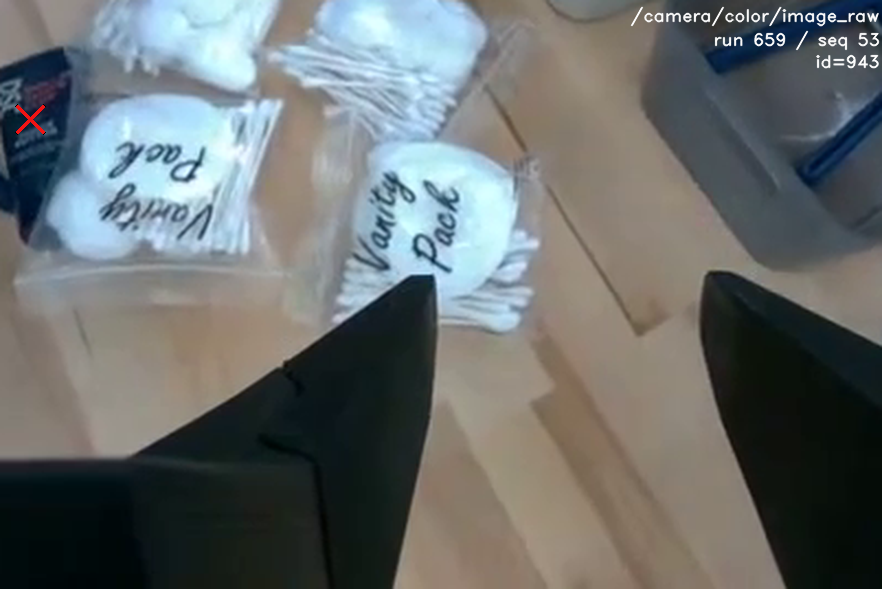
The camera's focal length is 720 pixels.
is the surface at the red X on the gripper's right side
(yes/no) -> no
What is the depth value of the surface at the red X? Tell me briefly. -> About 32.1 cm from the camera.
